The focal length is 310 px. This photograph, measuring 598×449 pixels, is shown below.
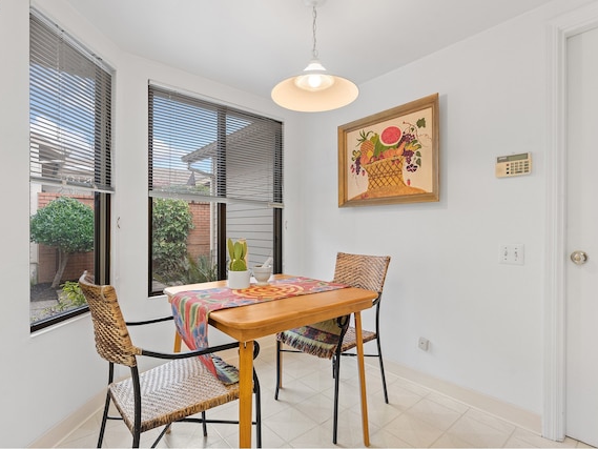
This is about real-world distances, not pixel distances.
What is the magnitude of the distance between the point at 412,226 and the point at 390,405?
1.26 metres

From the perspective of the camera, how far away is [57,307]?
1786mm

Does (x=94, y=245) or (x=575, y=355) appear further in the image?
(x=94, y=245)

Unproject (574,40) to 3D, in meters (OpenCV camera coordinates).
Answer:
(1.52, -1.02, 1.79)

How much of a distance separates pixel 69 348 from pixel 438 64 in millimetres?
3049

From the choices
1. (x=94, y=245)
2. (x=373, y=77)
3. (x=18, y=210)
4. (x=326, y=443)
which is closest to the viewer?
(x=18, y=210)

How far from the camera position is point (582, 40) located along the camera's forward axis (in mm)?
1772

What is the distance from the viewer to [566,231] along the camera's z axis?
71.5 inches

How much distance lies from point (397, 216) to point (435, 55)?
47.3 inches

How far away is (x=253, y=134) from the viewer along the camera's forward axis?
313 centimetres

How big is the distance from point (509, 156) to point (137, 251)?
2.62m

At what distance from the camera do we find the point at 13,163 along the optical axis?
1417 mm

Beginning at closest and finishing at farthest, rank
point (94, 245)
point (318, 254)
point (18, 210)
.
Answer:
1. point (18, 210)
2. point (94, 245)
3. point (318, 254)

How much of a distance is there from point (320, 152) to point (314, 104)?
4.95 ft

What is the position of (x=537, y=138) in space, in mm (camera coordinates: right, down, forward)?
(1376, -498, 1864)

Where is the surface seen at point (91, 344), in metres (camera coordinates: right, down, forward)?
(-1.34, 0.77, 1.97)

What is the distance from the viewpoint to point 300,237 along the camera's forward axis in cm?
340

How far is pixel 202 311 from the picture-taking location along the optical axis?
1393 millimetres

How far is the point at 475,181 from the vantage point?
212 centimetres

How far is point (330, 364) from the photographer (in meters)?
2.71

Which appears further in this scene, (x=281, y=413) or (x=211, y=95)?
(x=211, y=95)

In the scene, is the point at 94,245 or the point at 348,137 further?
the point at 348,137

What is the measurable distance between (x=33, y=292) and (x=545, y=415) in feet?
9.41
